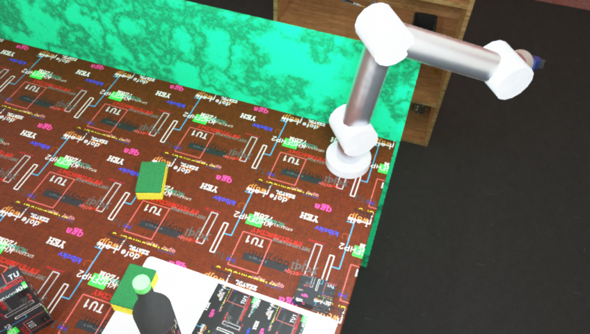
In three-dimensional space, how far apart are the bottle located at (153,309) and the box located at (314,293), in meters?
0.40
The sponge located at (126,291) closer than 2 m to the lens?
Yep.
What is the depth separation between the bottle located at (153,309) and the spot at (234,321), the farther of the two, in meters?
0.21
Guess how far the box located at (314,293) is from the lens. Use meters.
1.26
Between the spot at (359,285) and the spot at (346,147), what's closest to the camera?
spot at (346,147)
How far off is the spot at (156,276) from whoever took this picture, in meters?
1.27
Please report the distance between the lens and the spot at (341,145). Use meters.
1.42
